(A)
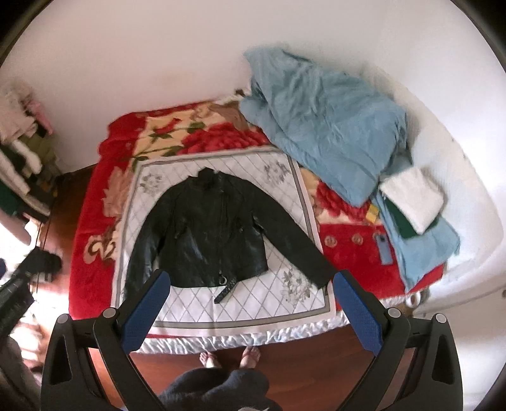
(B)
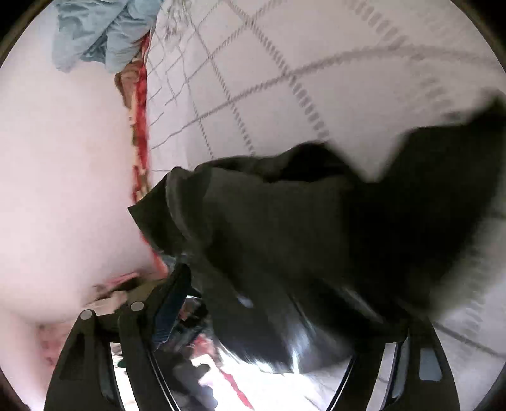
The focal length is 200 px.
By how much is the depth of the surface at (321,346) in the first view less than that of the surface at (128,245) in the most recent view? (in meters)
0.552 m
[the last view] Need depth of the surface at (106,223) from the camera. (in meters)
1.135 m
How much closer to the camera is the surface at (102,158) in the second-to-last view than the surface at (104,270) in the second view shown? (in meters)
0.481 m
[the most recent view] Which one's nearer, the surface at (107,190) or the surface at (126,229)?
The surface at (107,190)
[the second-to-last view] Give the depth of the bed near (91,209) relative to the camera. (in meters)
0.740 m
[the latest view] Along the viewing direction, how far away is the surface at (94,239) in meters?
1.127 m
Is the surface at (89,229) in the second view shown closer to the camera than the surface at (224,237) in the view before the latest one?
No
